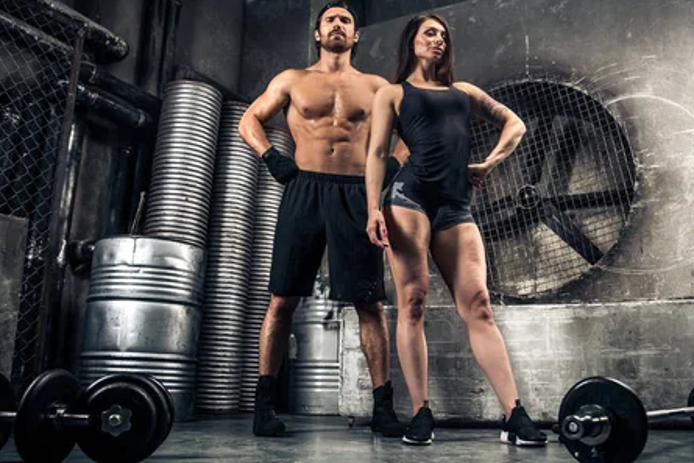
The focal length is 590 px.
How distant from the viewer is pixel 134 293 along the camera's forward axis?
3.83 metres

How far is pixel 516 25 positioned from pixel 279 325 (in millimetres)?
2973

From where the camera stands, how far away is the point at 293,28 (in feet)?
19.6

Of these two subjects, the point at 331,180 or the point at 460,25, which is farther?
the point at 460,25

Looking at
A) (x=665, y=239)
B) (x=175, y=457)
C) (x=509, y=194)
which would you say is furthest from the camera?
(x=509, y=194)

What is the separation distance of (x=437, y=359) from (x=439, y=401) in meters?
0.23

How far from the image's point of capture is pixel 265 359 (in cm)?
296

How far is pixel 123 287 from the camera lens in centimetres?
384

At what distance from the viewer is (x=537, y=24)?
4313mm

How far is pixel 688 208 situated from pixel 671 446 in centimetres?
182

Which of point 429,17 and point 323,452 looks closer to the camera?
point 323,452

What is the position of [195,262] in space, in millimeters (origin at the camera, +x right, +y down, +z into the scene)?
(-1022, 213, 4087)

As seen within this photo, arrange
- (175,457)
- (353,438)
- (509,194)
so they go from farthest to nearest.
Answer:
(509,194), (353,438), (175,457)

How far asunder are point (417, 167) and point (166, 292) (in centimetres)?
205

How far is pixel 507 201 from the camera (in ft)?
13.6

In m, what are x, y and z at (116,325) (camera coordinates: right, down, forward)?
(-1.44, 0.59, 3.81)

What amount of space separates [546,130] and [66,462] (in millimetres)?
3643

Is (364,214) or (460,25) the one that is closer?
(364,214)

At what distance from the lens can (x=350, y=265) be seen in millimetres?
2890

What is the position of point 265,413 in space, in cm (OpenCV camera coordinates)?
(-38, 87, 284)

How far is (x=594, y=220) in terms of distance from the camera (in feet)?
14.3

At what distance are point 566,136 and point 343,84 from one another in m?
2.06

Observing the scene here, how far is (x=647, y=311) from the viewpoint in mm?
2983
